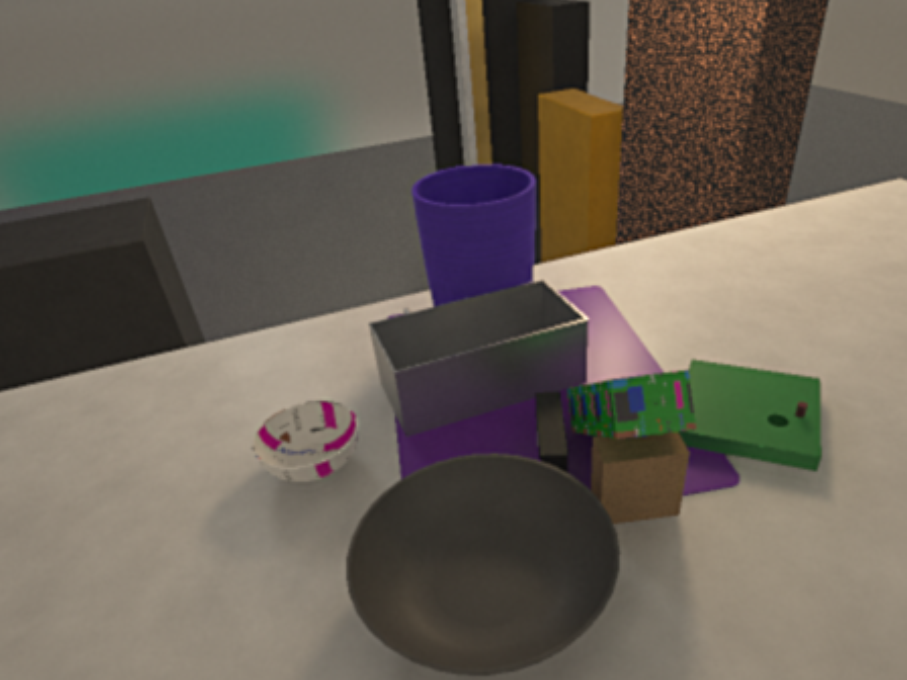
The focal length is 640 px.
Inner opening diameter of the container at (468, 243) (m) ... 0.124
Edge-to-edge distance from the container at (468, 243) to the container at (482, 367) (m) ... 0.008
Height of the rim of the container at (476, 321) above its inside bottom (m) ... 0.074
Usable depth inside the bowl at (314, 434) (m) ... 0.034
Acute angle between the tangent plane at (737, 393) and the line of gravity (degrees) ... 90
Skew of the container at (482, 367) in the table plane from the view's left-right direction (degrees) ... 20
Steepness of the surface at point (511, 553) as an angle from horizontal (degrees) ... 0
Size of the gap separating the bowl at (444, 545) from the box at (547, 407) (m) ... 0.023
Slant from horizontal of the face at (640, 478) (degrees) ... 90
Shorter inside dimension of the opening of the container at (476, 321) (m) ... 0.095
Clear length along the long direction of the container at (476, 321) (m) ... 0.192
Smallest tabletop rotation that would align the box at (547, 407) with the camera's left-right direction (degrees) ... 86
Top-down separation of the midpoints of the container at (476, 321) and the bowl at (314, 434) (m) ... 0.191
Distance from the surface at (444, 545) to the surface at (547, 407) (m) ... 0.163
